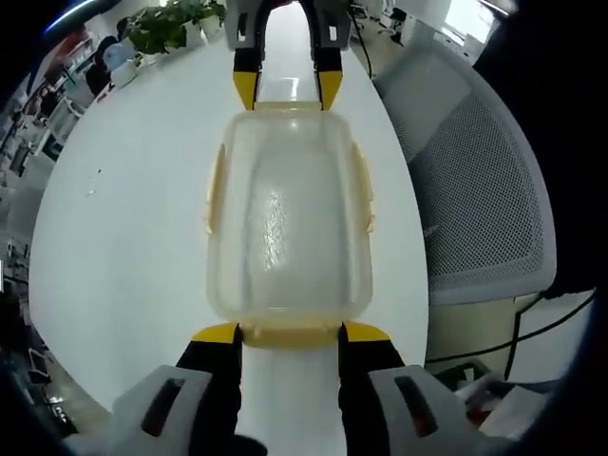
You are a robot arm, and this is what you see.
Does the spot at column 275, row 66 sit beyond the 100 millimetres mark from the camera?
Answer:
Yes.
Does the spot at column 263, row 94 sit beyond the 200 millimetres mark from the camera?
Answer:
Yes.
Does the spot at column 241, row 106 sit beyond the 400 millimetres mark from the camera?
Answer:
No.
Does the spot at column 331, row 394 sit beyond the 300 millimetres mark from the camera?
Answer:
No.
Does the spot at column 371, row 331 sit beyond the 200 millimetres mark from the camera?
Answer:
No.
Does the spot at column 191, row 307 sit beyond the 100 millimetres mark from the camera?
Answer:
Yes.
